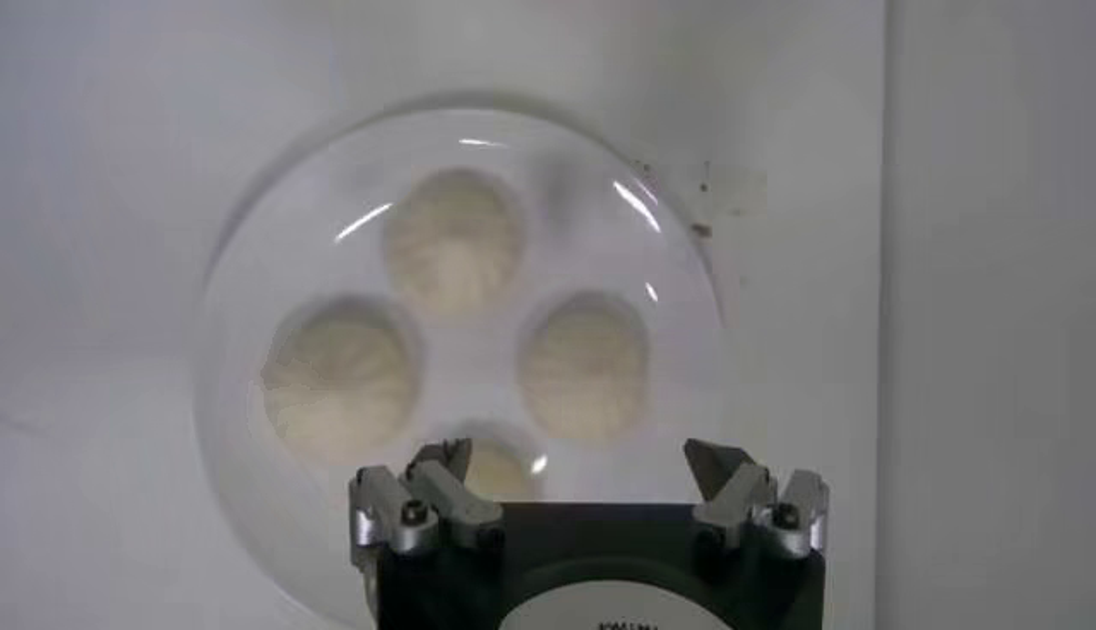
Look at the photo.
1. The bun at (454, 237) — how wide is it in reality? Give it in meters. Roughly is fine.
0.09 m
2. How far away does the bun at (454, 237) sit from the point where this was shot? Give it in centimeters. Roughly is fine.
35 cm
